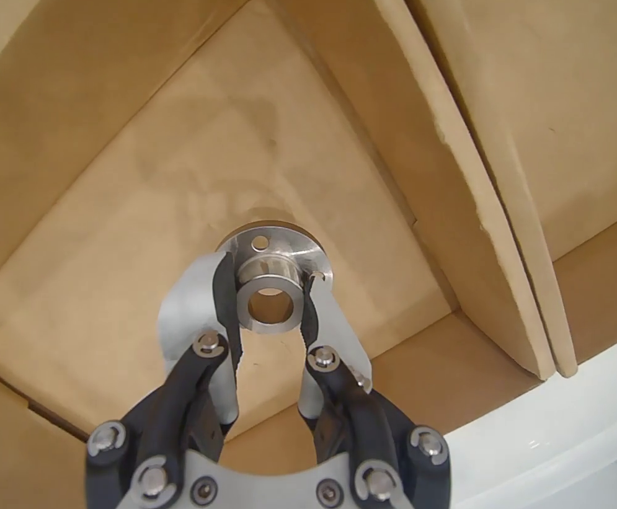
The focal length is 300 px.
Let me know the depth of the surface at 183,320.
Answer:
In camera coordinates, the surface at 183,320 has a depth of 9.0 centimeters.
In three-dimensional space, how far apart are the surface at 261,141 and the surface at 390,449?
Answer:
The surface at 390,449 lies at a distance from the surface at 261,141 of about 13.5 centimeters.
If you measured from the camera, would the metal flanged hub at 276,239 or the surface at 261,141 be closer?
Answer:
Between the metal flanged hub at 276,239 and the surface at 261,141, the one more in the foreground is the metal flanged hub at 276,239.
i need the depth for the surface at 266,10
Answer:
The distance from the camera to the surface at 266,10 is 12.9 centimeters.
Guess how far the surface at 324,294 is from the lens.
Answer:
The surface at 324,294 appears at a camera distance of 11.6 centimeters.
Checking: how far is the surface at 355,380 from my camera right now?
Answer:
The distance between the camera and the surface at 355,380 comes out to 8.3 centimeters.
